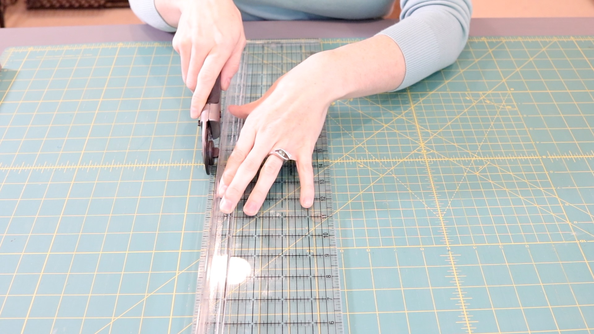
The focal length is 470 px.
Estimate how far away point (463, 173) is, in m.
0.64
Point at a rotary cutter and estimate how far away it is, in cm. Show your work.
Pixel: (211, 125)
Opposite edges: (206, 173), (219, 75)
Size in pixels = sqrt((219 - 206)^2 + (173 - 75)^2) = 99 px
Physical size ≈ 13.0 cm
Distance from the camera = focal length * physical size / size in pixels = 470 * 13.0 / 99 = 61.7 cm
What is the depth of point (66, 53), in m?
0.77
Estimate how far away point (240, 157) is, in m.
0.60
